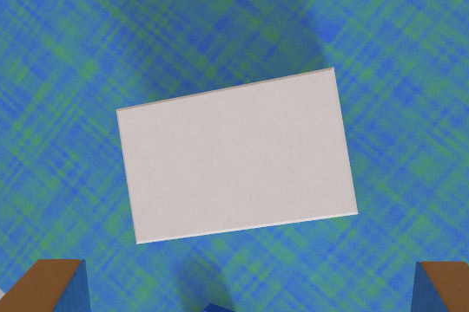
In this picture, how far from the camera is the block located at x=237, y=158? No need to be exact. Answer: 0.20 meters.
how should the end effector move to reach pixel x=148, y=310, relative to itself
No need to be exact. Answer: Left: 0.05 meters, down: 0.11 meters, forward: 0.15 meters.
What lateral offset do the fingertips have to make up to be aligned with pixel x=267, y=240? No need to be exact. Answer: Right: 0.01 meters.
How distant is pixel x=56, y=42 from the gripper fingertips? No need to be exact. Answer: 0.24 meters.
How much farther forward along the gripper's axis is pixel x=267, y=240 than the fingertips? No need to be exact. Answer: 0.15 meters.
